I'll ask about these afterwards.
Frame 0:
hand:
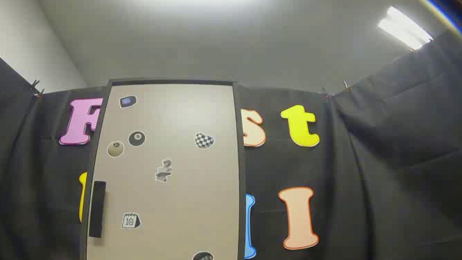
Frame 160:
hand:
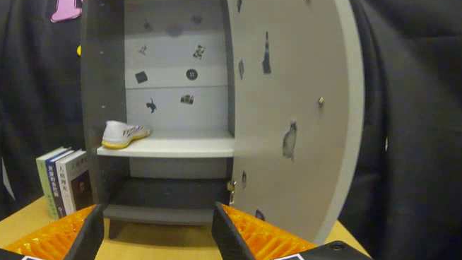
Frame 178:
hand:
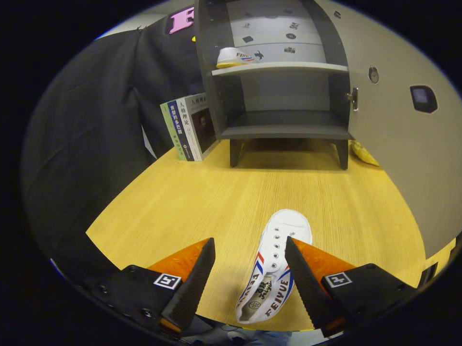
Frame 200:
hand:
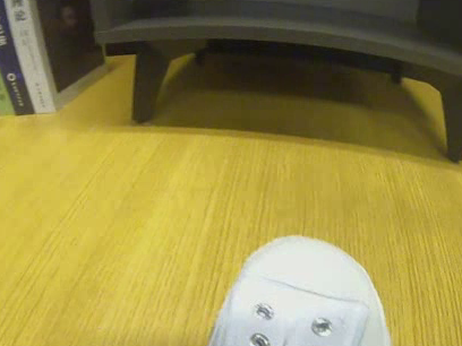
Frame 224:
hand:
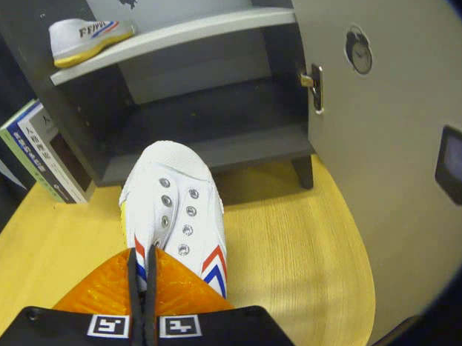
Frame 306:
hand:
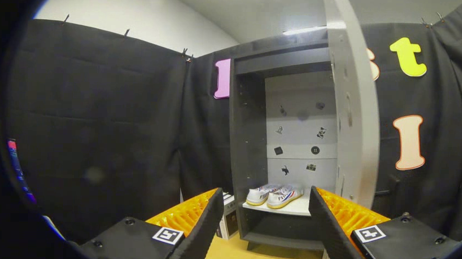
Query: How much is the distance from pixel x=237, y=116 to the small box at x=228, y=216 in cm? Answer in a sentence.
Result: The actual distance between pixel x=237, y=116 and the small box at x=228, y=216 is close to 50.1 cm.
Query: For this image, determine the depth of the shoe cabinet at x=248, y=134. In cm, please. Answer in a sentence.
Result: The depth at the shoe cabinet at x=248, y=134 is 67.7 cm.
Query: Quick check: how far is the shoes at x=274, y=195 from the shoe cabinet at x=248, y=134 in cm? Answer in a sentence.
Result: The vector from the shoes at x=274, y=195 to the shoe cabinet at x=248, y=134 has a length of 27.6 cm.
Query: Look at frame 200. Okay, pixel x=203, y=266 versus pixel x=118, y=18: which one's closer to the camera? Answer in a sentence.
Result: When pixel x=203, y=266 and pixel x=118, y=18 are compared by distance to the camera, the closer is pixel x=203, y=266.
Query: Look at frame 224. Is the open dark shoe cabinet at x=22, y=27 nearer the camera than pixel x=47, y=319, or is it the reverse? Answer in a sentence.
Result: When the open dark shoe cabinet at x=22, y=27 and pixel x=47, y=319 are compared by distance to the camera, the closer is pixel x=47, y=319.
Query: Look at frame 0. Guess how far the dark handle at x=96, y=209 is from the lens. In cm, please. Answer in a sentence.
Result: Seen from the camera, the dark handle at x=96, y=209 lies at a depth of 40.8 cm.
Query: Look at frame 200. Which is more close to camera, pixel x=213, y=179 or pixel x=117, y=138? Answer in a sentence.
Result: Of the two, pixel x=213, y=179 and pixel x=117, y=138, the one nearest the camera is pixel x=213, y=179.
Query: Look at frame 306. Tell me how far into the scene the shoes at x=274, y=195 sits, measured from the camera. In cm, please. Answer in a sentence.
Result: The shoes at x=274, y=195 are at a depth of 58.6 cm.
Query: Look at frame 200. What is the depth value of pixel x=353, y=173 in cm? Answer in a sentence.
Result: The camera sees pixel x=353, y=173 at a depth of 28.6 cm.
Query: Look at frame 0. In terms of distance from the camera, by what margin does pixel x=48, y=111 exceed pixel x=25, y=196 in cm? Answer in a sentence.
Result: Seen from the camera, pixel x=48, y=111 lies further off than pixel x=25, y=196 by about 30.6 cm.
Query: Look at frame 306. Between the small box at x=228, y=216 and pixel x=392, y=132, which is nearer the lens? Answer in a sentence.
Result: Depth-wise, of pixel x=392, y=132 and the small box at x=228, y=216, the nearer is pixel x=392, y=132.
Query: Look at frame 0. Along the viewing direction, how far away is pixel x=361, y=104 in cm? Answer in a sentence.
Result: The depth of pixel x=361, y=104 is 104.2 cm.
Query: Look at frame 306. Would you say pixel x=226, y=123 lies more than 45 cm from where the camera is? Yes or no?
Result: Yes
